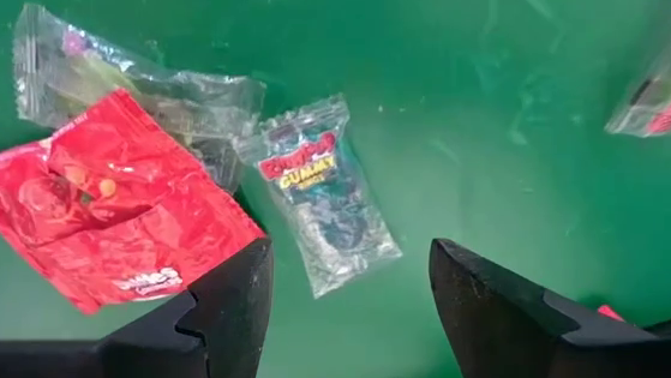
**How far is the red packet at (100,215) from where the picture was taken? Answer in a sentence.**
I'd estimate 128 millimeters.

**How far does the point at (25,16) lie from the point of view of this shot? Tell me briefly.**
About 114 millimeters from the camera.

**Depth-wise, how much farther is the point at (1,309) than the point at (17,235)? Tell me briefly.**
Just about 33 millimeters.

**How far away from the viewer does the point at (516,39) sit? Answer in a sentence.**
The point at (516,39) sits about 118 millimeters away.

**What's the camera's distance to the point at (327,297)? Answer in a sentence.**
It's roughly 166 millimeters from the lens.

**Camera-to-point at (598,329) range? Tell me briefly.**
60 millimeters from the camera.

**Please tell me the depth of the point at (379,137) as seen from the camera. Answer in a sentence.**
I'd estimate 132 millimeters.

